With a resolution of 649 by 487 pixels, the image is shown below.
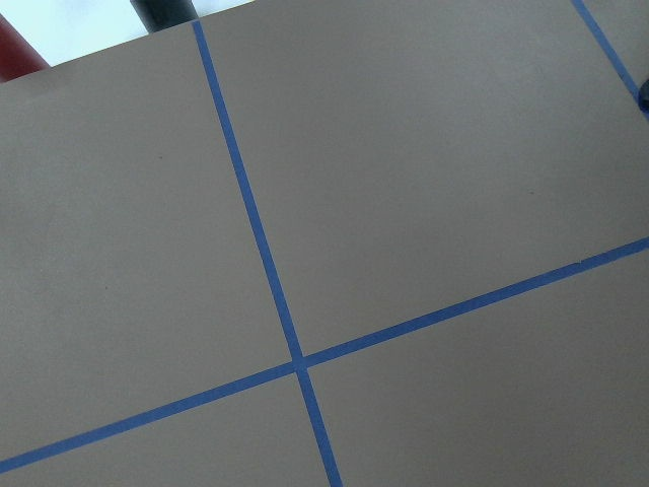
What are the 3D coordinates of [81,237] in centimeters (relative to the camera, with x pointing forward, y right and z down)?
(46.8, -24.2, -0.8)

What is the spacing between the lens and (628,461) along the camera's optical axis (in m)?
0.380

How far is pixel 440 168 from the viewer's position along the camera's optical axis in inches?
18.22

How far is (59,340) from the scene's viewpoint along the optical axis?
440 millimetres

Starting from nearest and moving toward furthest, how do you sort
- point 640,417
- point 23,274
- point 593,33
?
point 640,417, point 23,274, point 593,33

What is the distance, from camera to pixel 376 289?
17.06 inches

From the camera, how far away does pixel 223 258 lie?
0.452m

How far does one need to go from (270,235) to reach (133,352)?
0.540 feet

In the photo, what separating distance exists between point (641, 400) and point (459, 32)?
1.292ft

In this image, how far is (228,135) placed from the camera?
0.489 metres

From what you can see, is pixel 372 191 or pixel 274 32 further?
pixel 274 32

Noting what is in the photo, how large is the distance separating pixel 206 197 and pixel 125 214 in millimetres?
83

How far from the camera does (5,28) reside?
560 mm

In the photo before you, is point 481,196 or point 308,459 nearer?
point 308,459

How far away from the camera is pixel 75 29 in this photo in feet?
2.178

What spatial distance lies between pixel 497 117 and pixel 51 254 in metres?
0.465

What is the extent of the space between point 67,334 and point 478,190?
1.352 feet

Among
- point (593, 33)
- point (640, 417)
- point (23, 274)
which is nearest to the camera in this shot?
point (640, 417)

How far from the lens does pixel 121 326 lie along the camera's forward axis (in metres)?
0.440

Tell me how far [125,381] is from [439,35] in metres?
0.470

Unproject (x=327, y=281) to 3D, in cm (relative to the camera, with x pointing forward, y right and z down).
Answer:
(43.9, 0.2, 3.3)

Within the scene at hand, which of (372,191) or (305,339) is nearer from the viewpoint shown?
(305,339)

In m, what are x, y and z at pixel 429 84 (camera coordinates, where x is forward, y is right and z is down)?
(0.490, 0.108, -0.168)
